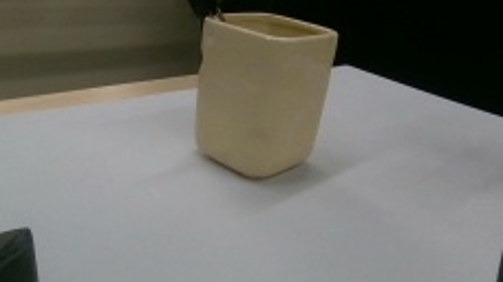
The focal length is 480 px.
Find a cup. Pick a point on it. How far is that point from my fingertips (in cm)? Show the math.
Where the fingertips would meet: pixel (260, 246), depth ≈ 11.4 cm
Cup: pixel (268, 53), depth ≈ 32.4 cm
Ahead = object depth − fingertip depth = 32.4 − 11.4 = 21.0 cm
Right of the fingertips ≈ 2.3 cm
Down from the fingertips ≈ -11.6 cm
Total distance = √(ahead² + right² + down²) = √(21.0² + 2.3² + (-11.6)²) = 24.1 cm
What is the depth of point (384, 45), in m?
1.211
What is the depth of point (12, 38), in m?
1.465
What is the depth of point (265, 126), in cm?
35.0
